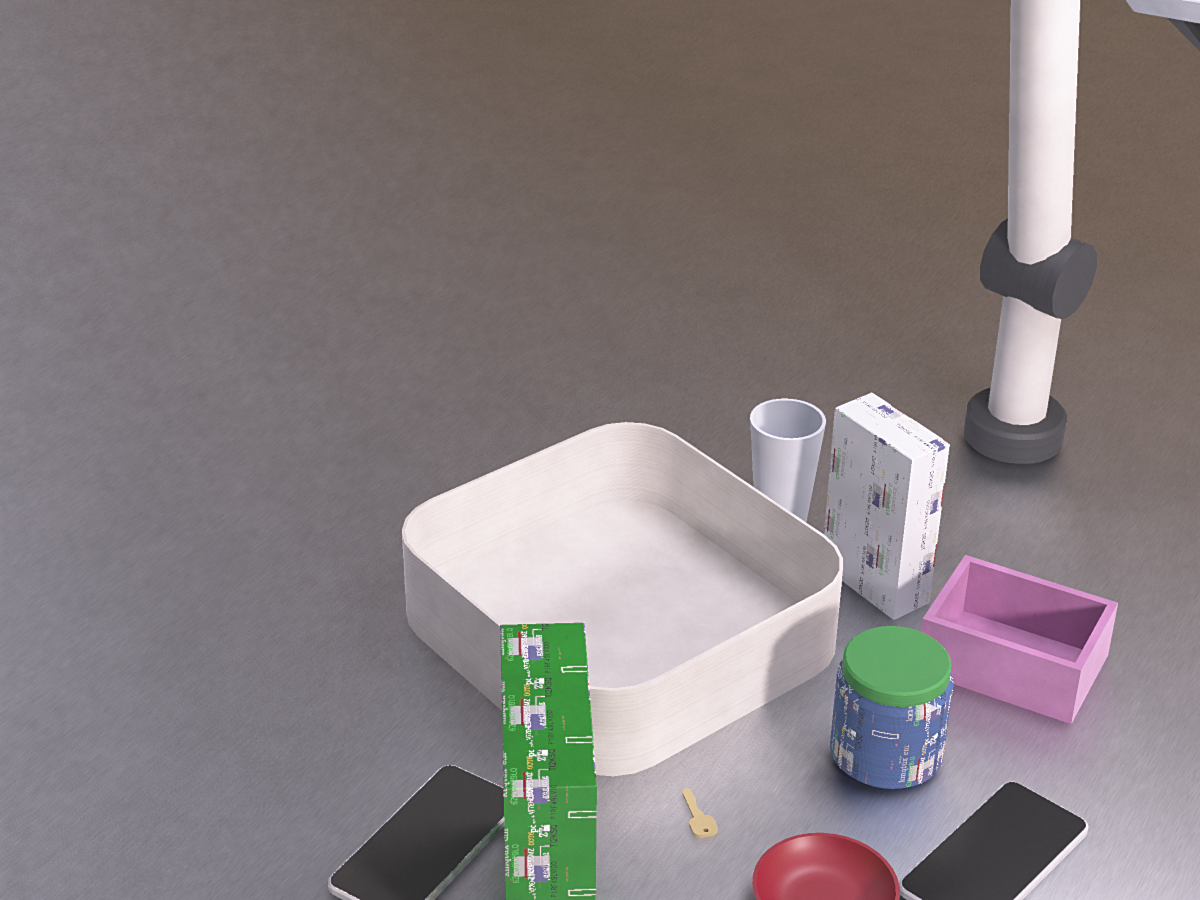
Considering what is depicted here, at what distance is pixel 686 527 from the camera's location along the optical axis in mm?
1877

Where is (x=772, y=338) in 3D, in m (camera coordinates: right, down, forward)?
(0.182, -0.117, 2.160)

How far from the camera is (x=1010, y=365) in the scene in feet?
6.346

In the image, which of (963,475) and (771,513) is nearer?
(771,513)

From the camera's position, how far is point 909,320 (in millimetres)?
2194

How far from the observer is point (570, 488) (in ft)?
6.136

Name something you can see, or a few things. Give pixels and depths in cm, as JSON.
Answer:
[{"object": "jar", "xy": [891, 707], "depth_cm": 155.2}, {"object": "cup", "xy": [786, 451], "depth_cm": 181.1}]

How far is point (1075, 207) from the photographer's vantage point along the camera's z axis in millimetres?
2413

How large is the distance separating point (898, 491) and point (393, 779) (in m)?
0.477

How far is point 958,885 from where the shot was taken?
1.505m

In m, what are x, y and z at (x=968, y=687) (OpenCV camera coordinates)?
(0.305, 0.196, 1.698)

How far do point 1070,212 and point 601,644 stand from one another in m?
0.577

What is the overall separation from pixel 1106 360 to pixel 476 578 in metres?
0.739

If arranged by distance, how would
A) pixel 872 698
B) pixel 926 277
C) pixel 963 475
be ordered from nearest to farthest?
pixel 872 698 → pixel 963 475 → pixel 926 277

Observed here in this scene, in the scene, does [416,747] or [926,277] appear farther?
[926,277]

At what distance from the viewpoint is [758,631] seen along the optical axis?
64.08 inches

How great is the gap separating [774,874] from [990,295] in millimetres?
923

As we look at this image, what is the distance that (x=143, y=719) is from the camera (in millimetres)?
1659
